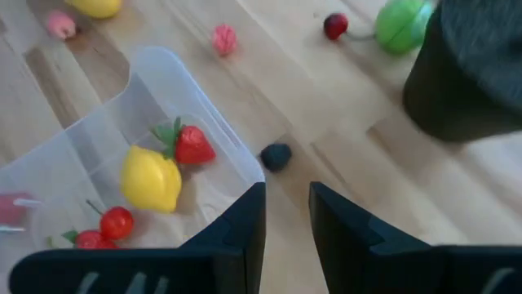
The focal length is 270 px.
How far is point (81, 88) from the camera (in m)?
0.272
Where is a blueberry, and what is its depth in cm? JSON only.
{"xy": [276, 157], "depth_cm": 22.6}
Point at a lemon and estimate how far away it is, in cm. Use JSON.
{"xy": [150, 179], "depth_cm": 19.5}
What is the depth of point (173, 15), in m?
0.298
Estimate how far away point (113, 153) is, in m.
0.249
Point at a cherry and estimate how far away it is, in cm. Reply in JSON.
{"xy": [117, 220], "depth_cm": 21.1}
